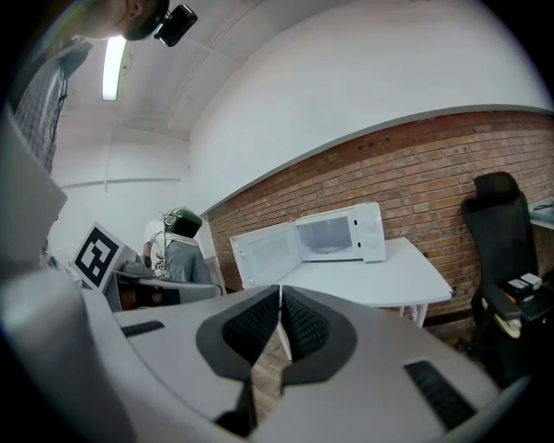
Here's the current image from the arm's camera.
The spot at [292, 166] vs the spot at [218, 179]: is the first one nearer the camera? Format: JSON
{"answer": true}
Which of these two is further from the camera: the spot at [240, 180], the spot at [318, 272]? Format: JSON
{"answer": "spot at [240, 180]"}
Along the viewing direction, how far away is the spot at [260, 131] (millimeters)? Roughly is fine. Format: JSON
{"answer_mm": 1034}
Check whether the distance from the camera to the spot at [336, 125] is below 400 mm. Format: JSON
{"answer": false}
